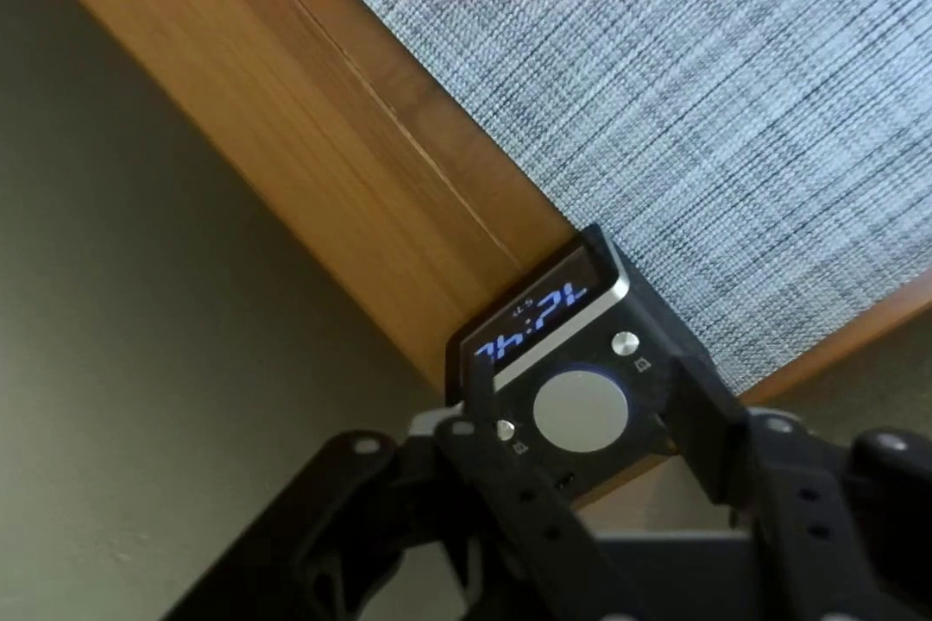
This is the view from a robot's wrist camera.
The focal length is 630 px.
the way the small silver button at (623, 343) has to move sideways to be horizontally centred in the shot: left.
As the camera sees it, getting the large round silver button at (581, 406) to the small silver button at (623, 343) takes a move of 0.02 m to the right, 0.03 m up and 0.01 m back.
